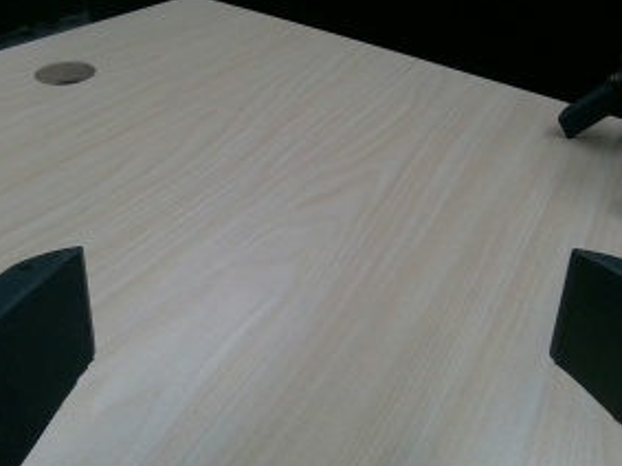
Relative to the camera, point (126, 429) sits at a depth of 17.6 centimetres.
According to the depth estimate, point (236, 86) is 40.3 centimetres from the camera.
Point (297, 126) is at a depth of 36.1 centimetres.
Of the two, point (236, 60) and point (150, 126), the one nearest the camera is point (150, 126).
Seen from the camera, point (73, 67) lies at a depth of 40.6 centimetres.
